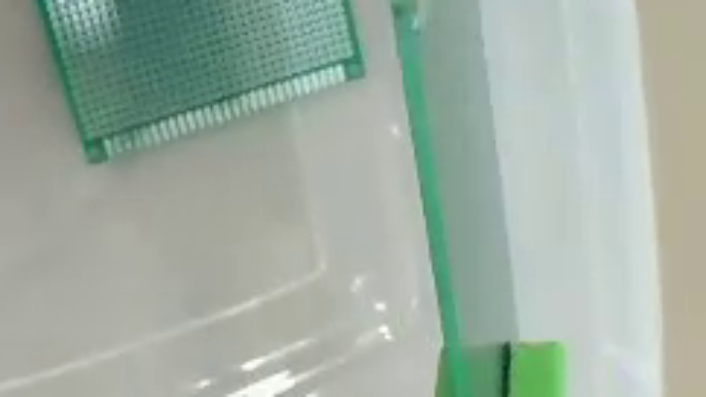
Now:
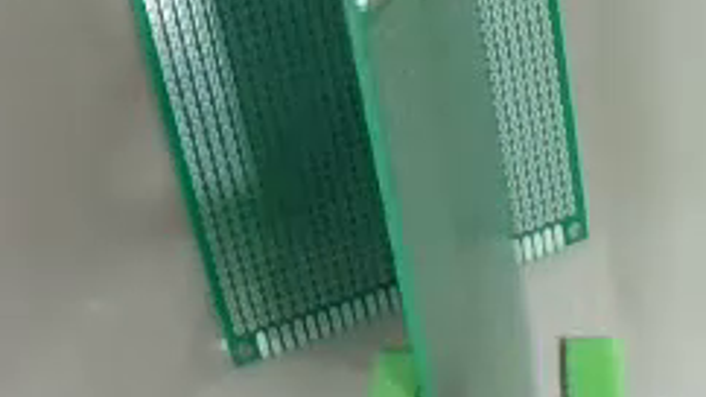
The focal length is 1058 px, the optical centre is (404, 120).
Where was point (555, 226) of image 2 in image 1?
[337, 65]
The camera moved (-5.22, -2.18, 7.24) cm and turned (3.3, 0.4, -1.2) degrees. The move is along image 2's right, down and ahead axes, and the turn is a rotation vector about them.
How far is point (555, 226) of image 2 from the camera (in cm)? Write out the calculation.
Match in image 1: (337, 65)
Lens distortion: small
Without the rotation = (337, 65) rotated by (-3.3, -0.4, 1.2) degrees = (330, 125)
Parallax in x = 330 − 555 = -225 px
Pixels from centre = 330 − 404 = -74 px
Depth = (focal length × move right − pixels from centre × move ahead) / parallax = (1058 × (-5.22) − (-74) × 7.24) / (-225) = (-5522.76 − (-535.76)) / (-225) = -4987 / (-225) = 22.2 cm
